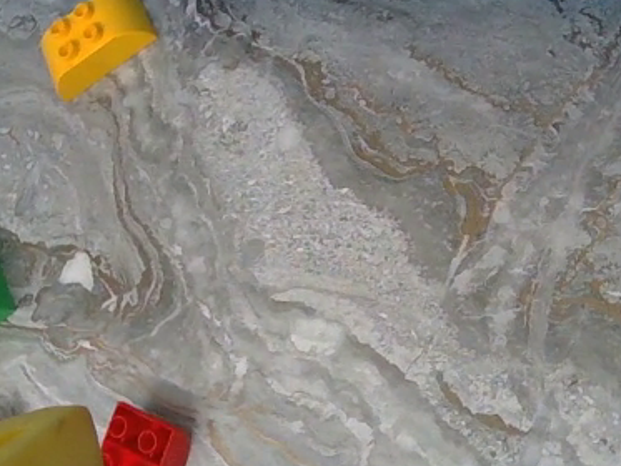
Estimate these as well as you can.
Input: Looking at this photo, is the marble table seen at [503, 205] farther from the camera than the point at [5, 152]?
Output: Nope.
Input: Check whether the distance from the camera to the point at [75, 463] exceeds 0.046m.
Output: Yep.
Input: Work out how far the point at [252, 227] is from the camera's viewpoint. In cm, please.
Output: 30.6cm.
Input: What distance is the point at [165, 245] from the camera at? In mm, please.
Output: 322mm.
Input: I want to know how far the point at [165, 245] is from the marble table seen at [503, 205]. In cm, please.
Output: 16.1cm.
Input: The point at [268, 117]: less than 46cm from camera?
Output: Yep.
